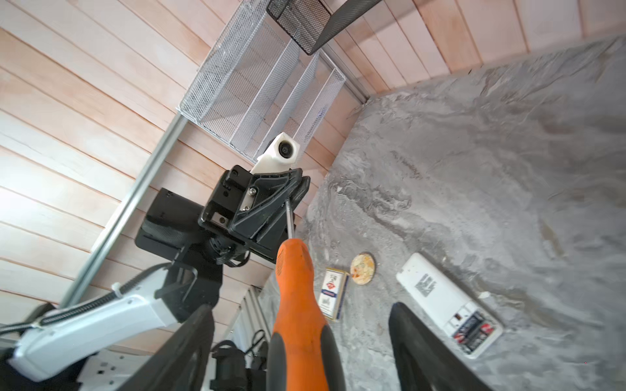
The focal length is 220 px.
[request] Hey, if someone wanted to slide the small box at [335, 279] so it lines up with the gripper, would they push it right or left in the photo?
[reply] left
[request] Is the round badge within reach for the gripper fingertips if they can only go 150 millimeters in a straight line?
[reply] no
